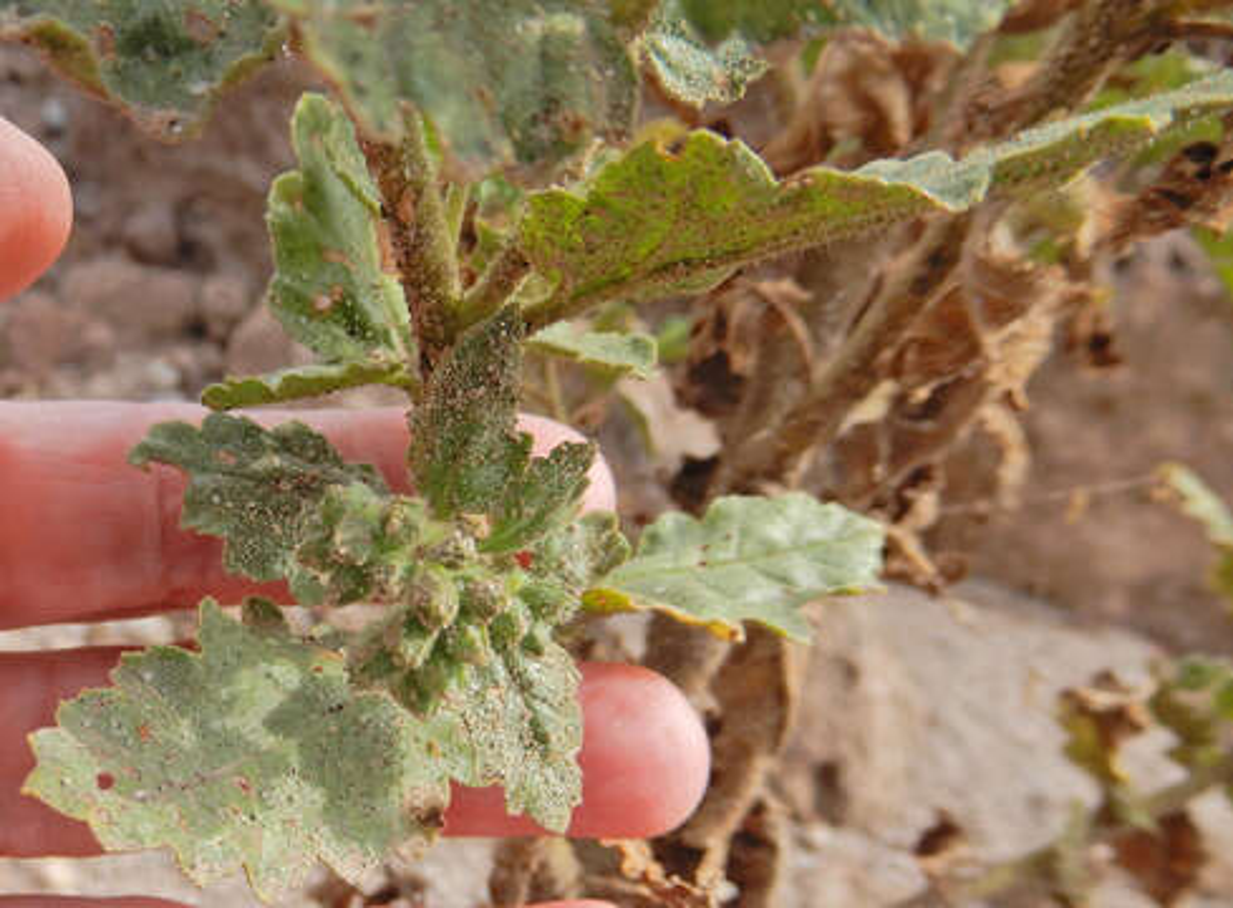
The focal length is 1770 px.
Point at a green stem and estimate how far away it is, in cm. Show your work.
Position in the image: (419, 230)
Opposite edges: (404, 112), (442, 349)
Span in pixels = √((442 − 404)² + (349 − 112)²) = 240 px
Actual span ≈ 2.1 cm
Depth = focal length × actual span ÷ span in pixels = 1770 × 2.1 ÷ 240 = 15.5 cm
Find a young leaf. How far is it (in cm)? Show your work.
Position in the image: (329, 271)
Opposite edges: (326, 392), (329, 102)
Span in pixels = √((329 − 326)² + (392 − 102)²) = 290 px
Actual span ≈ 2.8 cm
Depth = focal length × actual span ÷ span in pixels = 1770 × 2.8 ÷ 290 = 17.1 cm
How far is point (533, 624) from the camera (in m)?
0.164
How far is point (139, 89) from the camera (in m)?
0.137
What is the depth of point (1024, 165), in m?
0.142
